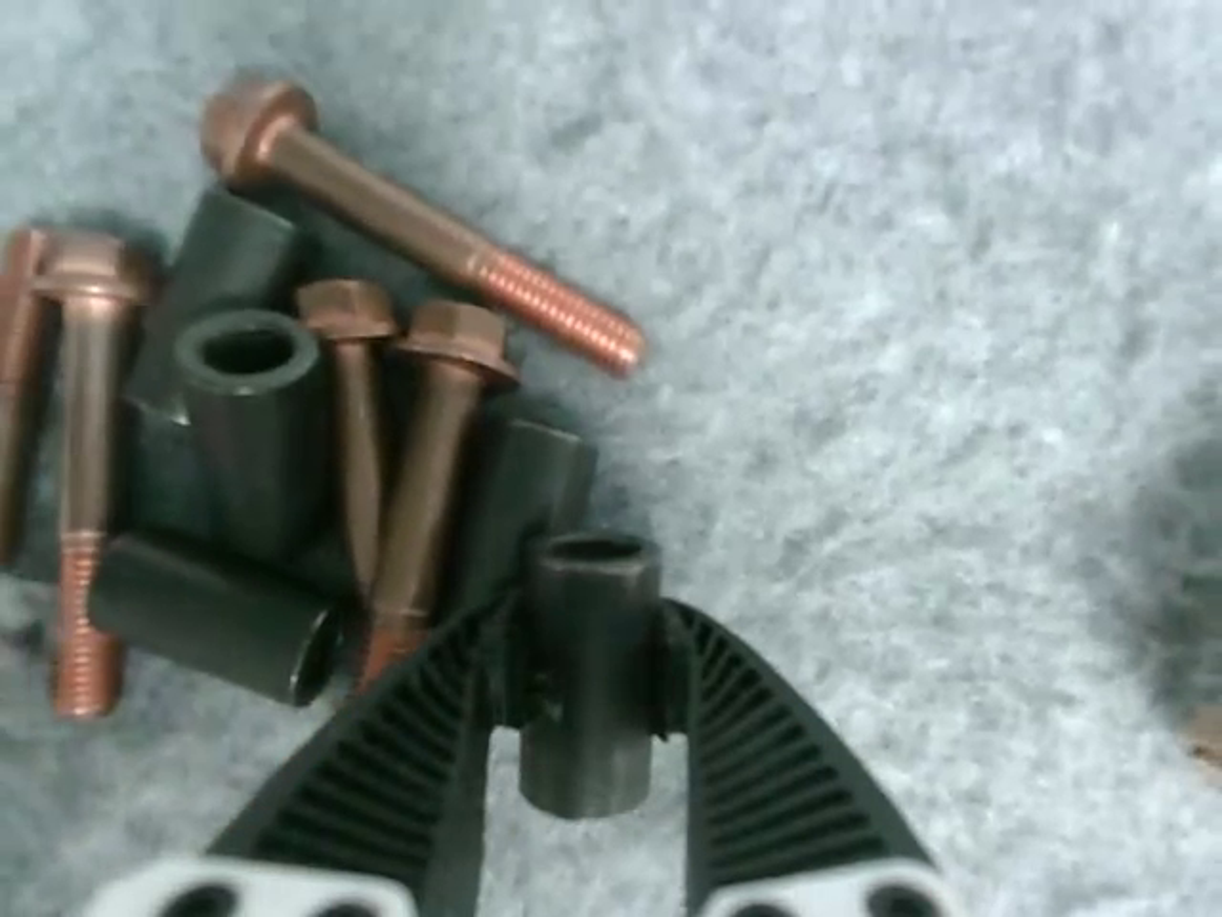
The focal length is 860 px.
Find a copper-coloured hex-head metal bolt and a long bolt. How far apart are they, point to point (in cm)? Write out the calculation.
Copper-coloured hex-head metal bolt: at (256, 134), depth ~ 12.5 cm
Long bolt: at (100, 277), depth ~ 12.7 cm
Gap in the image plane ~ 3.1 cm
Depth gap = 12.7 - 12.5 = 0.2 cm
Total distance = sqrt(gap in the image plane**2 + depth gap**2) = sqrt(3.1**2 + 0.2**2) = 3.1 cm
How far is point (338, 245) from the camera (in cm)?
13.7
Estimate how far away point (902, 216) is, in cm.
14.0
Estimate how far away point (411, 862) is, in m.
0.080
